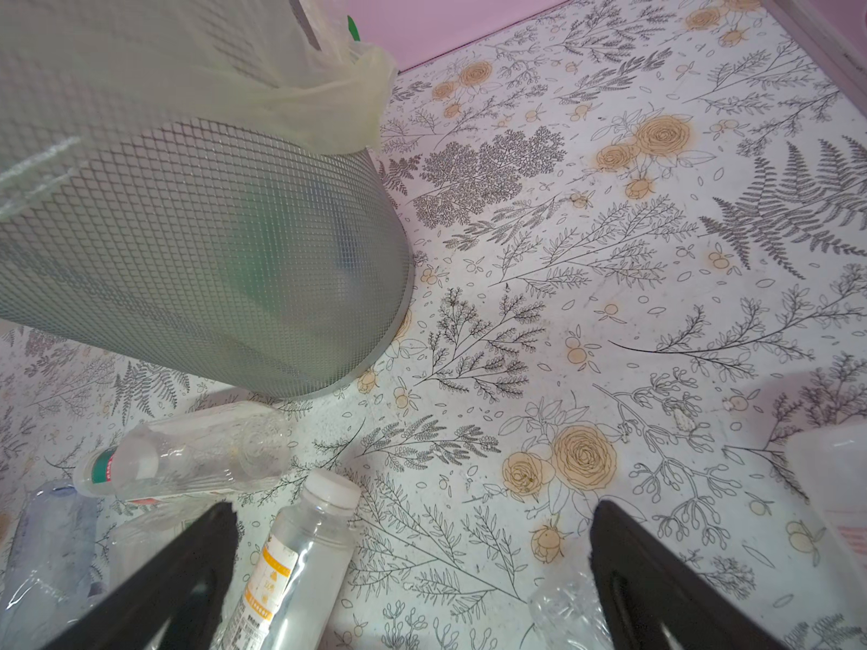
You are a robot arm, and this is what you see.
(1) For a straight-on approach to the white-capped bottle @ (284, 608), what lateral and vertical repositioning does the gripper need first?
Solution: 0.080m left and 0.158m down
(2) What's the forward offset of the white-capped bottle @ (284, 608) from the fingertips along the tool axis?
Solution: ~0.062m
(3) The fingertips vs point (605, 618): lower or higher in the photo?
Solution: higher
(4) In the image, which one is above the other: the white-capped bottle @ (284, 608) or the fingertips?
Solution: the fingertips
